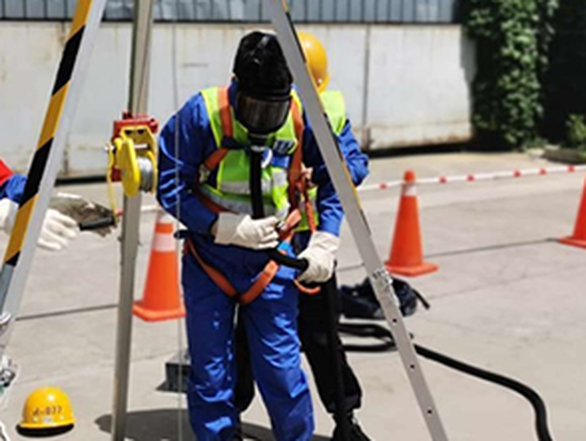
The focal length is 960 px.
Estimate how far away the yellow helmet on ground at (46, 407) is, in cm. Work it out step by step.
Opposite edges: (17, 424), (74, 424)
Actual span ~ 26.0 cm
Span in pixels = 74 - 17 = 57 px
Depth = focal length * actual span / span in pixels = 960 * 26.0 / 57 = 437.9 cm
